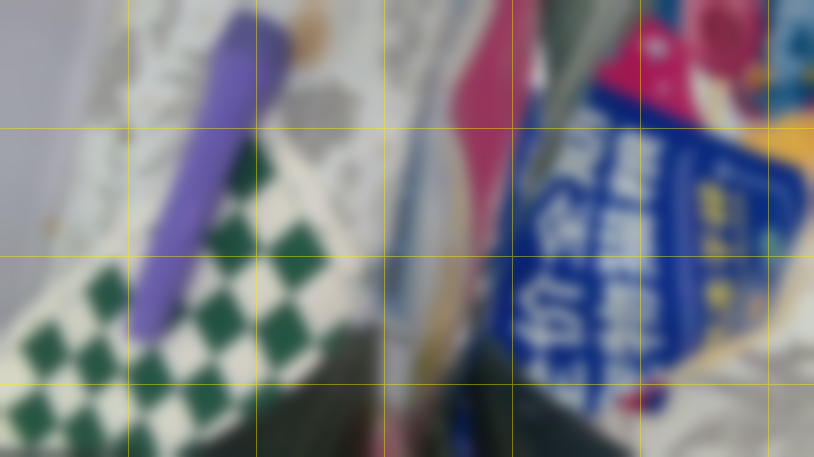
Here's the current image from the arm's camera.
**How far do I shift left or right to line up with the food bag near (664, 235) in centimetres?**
right 6.8

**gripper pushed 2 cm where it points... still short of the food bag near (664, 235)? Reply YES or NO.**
YES

